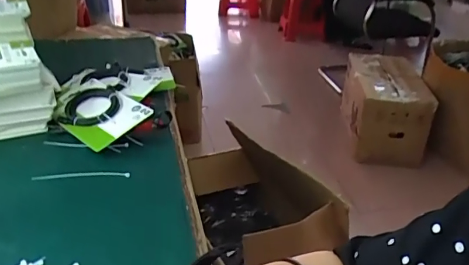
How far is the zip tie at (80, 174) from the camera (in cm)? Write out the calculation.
Opposite edges: (31, 177), (130, 174)
Actual size ≈ 12.3 cm
Size in the image = √((130 − 31)² + (177 − 174)²) = 99 px
Focal length ≈ 440 px
Depth = focal length × actual size ÷ size in the image = 440 × 12.3 ÷ 99 = 54.7 cm
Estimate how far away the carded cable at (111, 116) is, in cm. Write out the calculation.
Opposite edges: (57, 120), (153, 111)
Actual size ≈ 14.0 cm
Size in the image = √((153 − 57)² + (120 − 111)²) = 96 px
Depth = focal length × actual size ÷ size in the image = 440 × 14.0 ÷ 96 = 64.2 cm
